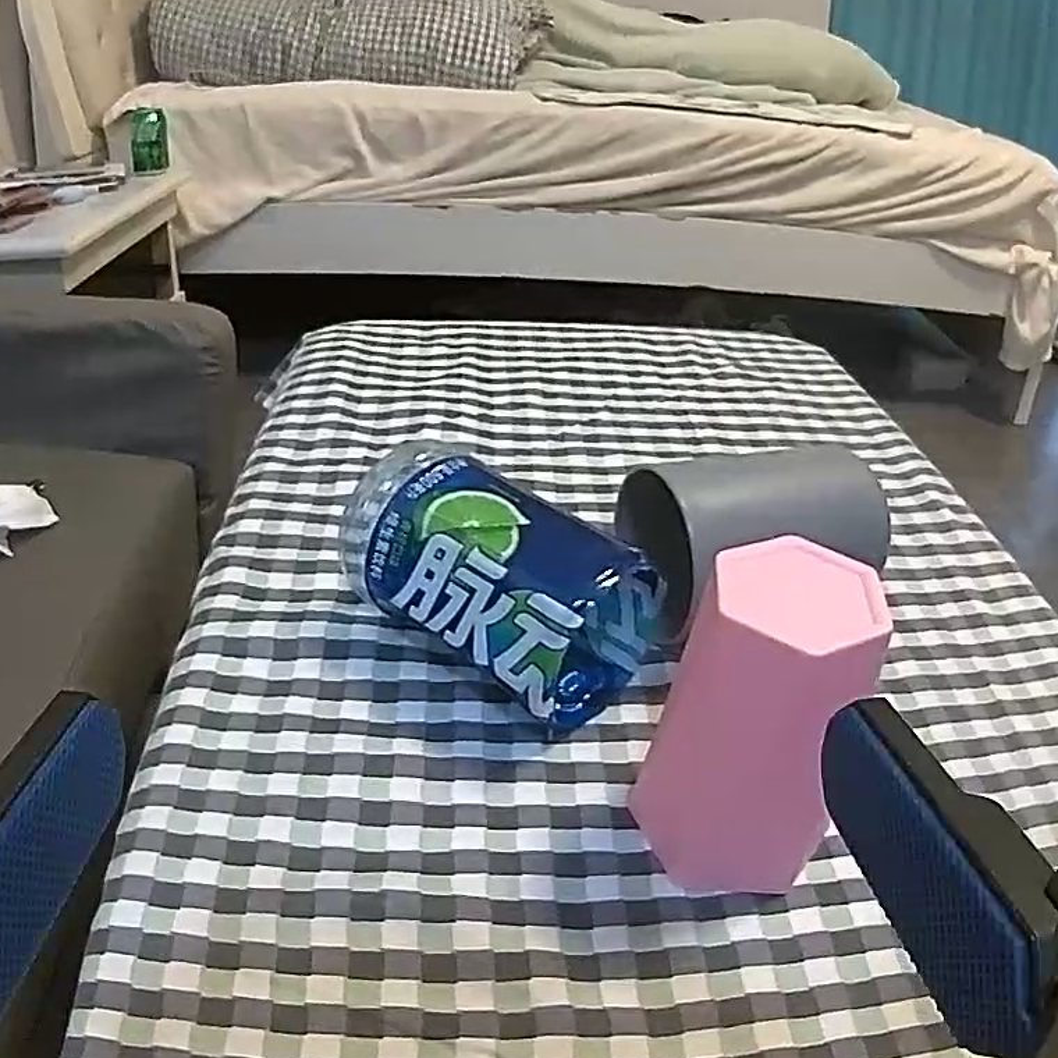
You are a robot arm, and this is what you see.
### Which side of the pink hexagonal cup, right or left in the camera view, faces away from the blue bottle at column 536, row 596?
Right

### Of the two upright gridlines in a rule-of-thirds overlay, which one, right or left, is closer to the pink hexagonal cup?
Right

